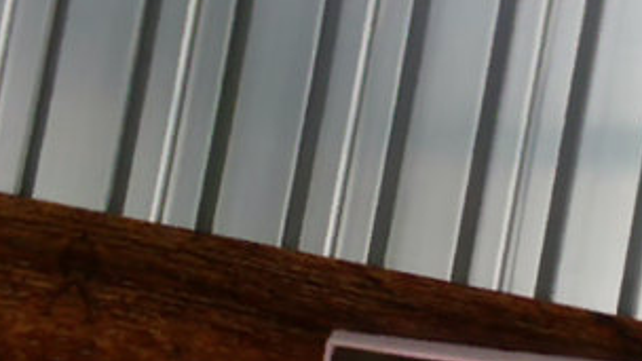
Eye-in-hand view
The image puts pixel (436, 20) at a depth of 45cm.
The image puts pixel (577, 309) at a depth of 43cm.
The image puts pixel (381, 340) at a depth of 41cm.
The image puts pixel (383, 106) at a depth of 45cm.
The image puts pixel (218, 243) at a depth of 44cm.
